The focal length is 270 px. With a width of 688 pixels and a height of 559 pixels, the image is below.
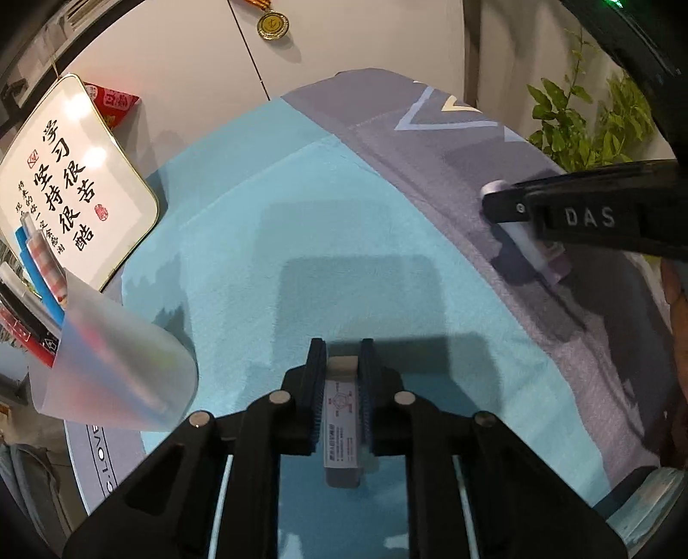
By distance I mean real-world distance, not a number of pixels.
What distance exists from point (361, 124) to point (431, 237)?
0.482ft

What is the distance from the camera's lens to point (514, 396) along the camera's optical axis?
100 mm

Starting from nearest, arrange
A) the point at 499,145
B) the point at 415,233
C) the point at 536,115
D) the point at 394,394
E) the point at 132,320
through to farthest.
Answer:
the point at 394,394 < the point at 132,320 < the point at 415,233 < the point at 499,145 < the point at 536,115

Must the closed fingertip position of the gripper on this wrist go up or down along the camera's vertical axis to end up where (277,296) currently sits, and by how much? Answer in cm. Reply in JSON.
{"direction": "up", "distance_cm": 2.5}

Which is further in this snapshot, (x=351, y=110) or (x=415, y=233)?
(x=351, y=110)

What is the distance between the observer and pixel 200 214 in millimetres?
206

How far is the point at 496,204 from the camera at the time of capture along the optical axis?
0.423ft

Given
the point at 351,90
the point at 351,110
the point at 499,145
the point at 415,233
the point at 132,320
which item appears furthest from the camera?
the point at 351,90

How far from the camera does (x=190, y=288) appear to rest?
170mm

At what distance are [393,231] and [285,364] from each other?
0.100 m

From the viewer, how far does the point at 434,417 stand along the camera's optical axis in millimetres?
69

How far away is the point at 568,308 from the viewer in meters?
0.111

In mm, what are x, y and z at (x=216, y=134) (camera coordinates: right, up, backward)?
(-176, 200, -290)

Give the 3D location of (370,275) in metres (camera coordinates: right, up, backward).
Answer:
(0.014, 0.003, -0.148)

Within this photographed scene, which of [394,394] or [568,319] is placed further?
[568,319]

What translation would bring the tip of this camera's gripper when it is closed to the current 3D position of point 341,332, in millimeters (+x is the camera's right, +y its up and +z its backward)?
(-2, 8, -5)

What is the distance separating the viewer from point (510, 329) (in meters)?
0.116

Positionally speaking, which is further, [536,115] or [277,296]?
[536,115]

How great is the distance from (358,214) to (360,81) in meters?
0.258

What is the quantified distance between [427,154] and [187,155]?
303 millimetres

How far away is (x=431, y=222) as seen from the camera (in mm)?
157

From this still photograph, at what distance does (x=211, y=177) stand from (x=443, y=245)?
23.0 cm

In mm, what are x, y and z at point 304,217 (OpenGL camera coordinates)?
(-28, 43, -177)

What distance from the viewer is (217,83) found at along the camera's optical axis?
36.0 centimetres

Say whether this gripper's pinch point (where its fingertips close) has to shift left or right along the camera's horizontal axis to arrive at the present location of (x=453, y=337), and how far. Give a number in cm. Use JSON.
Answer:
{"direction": "right", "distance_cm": 5.4}

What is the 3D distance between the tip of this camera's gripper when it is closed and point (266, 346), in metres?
0.044

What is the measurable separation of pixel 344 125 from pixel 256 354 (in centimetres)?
21.9
